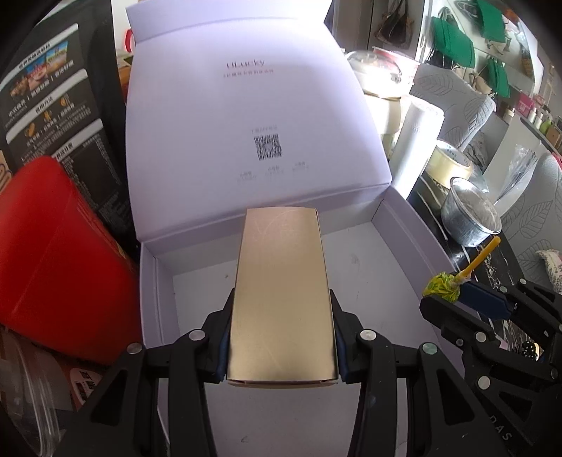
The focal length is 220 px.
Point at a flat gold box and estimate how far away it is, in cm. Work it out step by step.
Pixel: (281, 292)
Edge pixels: (234, 297), (329, 297)
Apparent size = 329 - 234 = 95 px
True size ≈ 4.3 cm
Distance from the camera = focal length · true size / apparent size = 220 · 4.3 / 95 = 10.0 cm
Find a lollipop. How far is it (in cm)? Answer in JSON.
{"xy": [441, 283], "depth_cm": 10.4}
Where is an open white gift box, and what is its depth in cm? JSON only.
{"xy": [404, 225], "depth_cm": 17.5}
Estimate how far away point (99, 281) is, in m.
0.09
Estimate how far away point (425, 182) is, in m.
0.28
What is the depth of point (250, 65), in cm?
14.4
